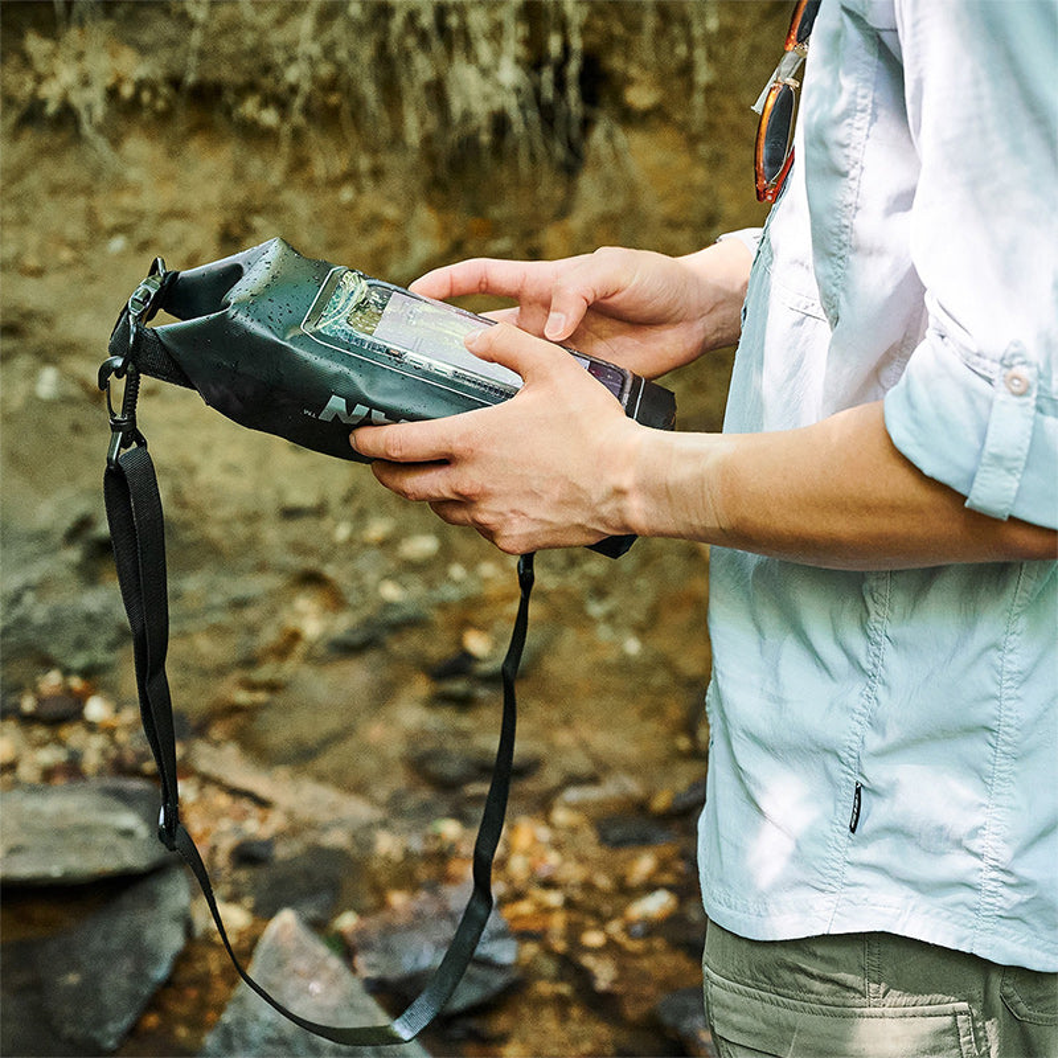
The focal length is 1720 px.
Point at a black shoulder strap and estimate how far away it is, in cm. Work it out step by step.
Pixel: (159, 714)
Endpoints: (101, 376), (455, 984)
Apparent size = √((455 - 101)² + (984 - 376)²) = 704 px
Actual size ≈ 37.8 cm
Depth = focal length × actual size / apparent size = 1720 × 37.8 / 704 = 92.4 cm
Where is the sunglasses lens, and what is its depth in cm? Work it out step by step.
Pixel: (776, 132)
Endpoints: (769, 183), (786, 85)
Apparent size = √((786 - 769)² + (183 - 85)²) = 99 px
Actual size ≈ 5.1 cm
Depth = focal length × actual size / apparent size = 1720 × 5.1 / 99 = 88.6 cm
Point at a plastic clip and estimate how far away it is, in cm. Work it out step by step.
Pixel: (128, 406)
Endpoints: (117, 464), (119, 356)
Apparent size = √((119 - 117)² + (464 - 356)²) = 108 px
Actual size ≈ 5.6 cm
Depth = focal length × actual size / apparent size = 1720 × 5.6 / 108 = 89.2 cm
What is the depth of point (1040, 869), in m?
0.769
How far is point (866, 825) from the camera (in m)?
0.789
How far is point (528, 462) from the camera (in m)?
0.829
